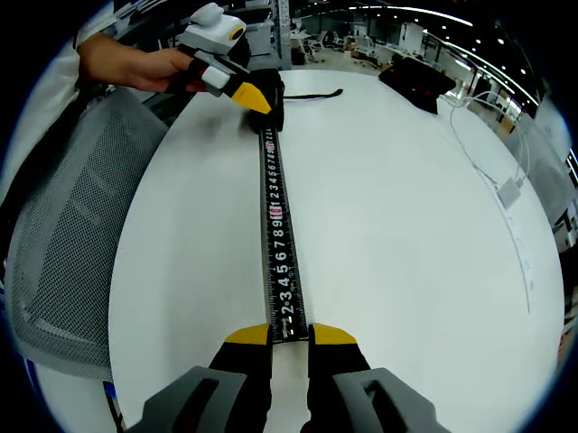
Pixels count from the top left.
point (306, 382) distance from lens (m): 0.108
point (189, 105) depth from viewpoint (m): 0.332
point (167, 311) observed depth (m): 0.132
